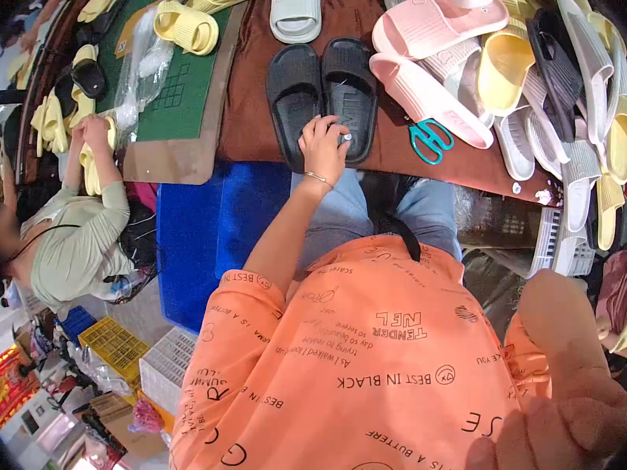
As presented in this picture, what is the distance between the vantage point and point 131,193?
0.64m

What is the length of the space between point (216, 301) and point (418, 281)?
0.26 meters

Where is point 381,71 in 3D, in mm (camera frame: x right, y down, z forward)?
(117, -284, 338)

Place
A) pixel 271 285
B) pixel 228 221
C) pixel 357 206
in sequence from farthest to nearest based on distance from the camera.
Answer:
pixel 228 221 → pixel 357 206 → pixel 271 285

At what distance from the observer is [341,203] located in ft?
1.52

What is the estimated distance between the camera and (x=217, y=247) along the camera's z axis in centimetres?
109.2

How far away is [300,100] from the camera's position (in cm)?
40.4

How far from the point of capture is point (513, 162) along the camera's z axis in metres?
0.36

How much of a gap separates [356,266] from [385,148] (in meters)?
0.25

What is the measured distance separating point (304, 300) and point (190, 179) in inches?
15.35

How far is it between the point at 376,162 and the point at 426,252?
7.84 inches

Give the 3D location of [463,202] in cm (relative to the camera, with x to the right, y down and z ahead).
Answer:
(59.5, -13.0, 82.5)

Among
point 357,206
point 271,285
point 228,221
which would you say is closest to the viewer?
point 271,285

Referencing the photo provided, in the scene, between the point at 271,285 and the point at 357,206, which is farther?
the point at 357,206

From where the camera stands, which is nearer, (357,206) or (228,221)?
(357,206)

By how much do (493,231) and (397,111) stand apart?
0.77 metres

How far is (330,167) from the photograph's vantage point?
37.6 cm

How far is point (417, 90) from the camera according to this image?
0.29m

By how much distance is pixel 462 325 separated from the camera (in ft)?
0.66

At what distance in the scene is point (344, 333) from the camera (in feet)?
0.72

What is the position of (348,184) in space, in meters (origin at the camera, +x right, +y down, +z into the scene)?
(0.072, -0.103, 0.486)

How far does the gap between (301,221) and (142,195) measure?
0.63m
